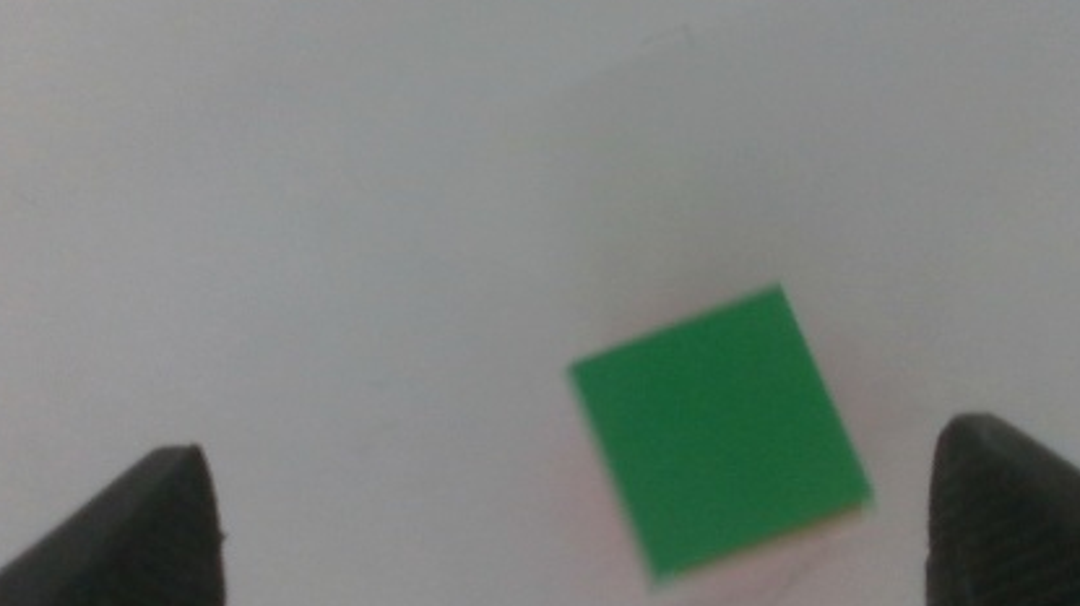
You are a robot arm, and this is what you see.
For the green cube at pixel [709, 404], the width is 5cm.
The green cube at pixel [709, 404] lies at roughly 24cm from the camera.
